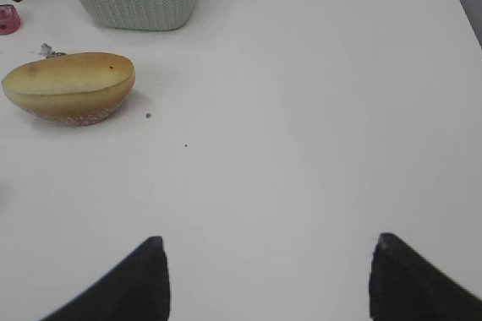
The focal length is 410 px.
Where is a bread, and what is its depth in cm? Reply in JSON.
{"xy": [70, 87], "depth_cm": 38.5}
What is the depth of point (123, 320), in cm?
8.4
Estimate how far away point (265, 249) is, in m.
0.356
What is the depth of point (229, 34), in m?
0.533
